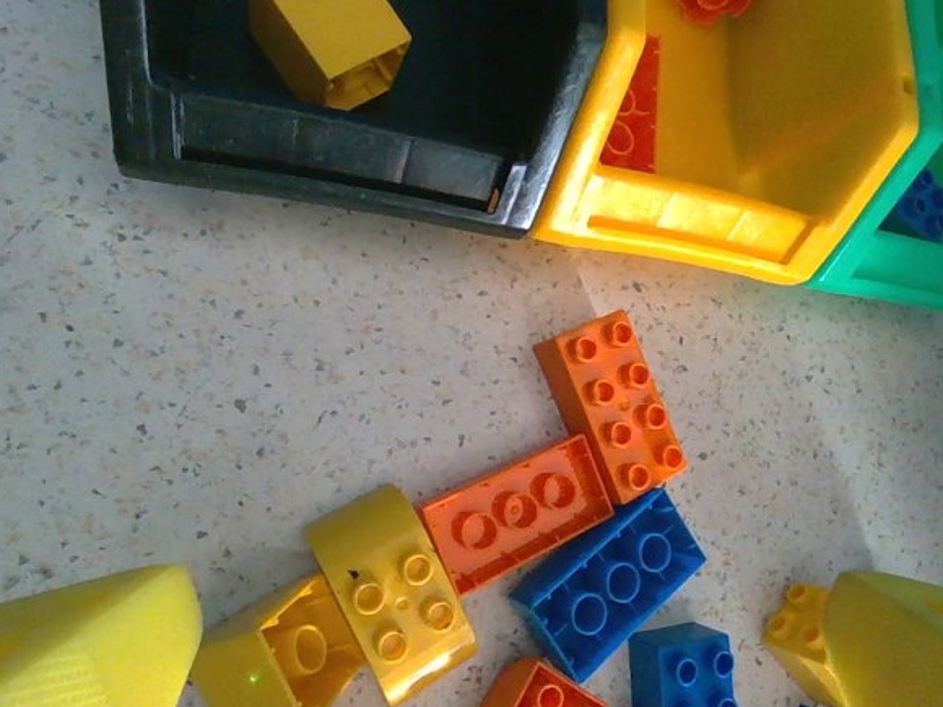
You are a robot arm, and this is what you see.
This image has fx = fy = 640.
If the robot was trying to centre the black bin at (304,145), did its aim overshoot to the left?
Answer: no
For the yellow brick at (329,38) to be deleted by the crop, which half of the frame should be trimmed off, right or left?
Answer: left
